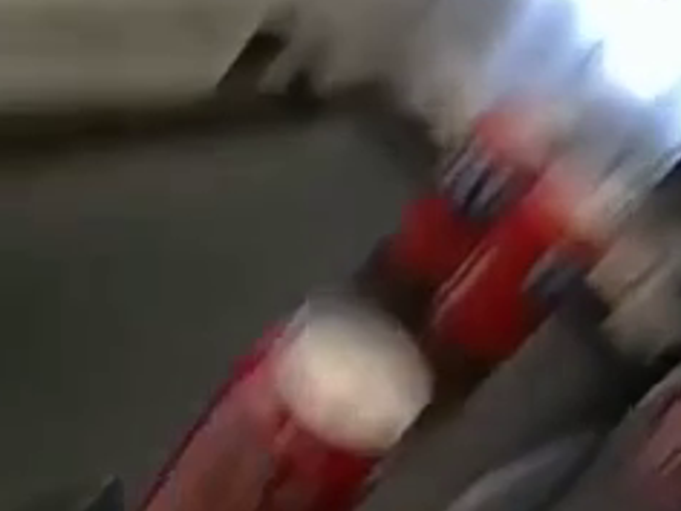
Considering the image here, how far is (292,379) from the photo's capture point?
0.968 feet

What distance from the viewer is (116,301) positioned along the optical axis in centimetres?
46.4

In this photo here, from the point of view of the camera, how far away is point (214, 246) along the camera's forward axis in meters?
0.545

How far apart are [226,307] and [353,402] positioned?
0.215 meters

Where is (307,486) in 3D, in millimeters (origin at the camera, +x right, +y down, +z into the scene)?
(-11, 76, 301)

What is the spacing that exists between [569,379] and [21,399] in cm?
40.8

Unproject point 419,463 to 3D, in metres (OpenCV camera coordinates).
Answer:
(0.044, 0.115, 0.505)

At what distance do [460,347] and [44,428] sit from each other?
309mm

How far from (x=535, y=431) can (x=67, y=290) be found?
12.09 inches

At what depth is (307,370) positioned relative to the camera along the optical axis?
11.90 inches

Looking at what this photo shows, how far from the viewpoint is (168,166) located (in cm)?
58.0

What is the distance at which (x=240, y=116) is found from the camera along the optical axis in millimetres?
672

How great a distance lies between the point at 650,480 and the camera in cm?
61.5

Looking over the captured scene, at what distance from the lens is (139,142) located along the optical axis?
0.580 meters

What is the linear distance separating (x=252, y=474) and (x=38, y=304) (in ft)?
0.589

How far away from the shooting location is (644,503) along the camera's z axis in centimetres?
59.5

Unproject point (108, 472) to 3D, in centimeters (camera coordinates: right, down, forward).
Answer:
(-9.7, 9.1, 38.5)
